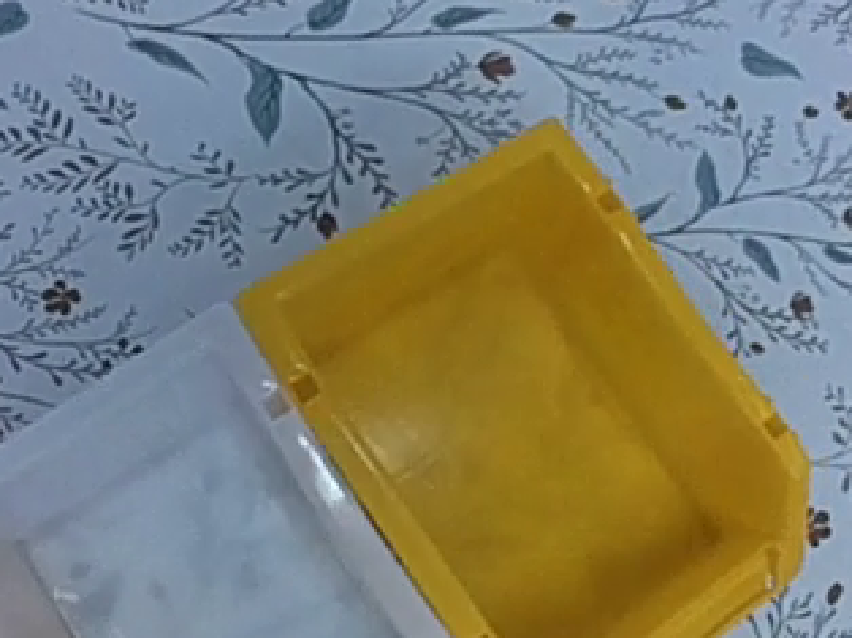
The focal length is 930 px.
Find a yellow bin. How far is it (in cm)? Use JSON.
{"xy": [573, 468], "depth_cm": 34.3}
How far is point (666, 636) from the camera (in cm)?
29.1
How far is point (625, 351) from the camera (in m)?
0.323
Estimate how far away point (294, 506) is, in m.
0.323
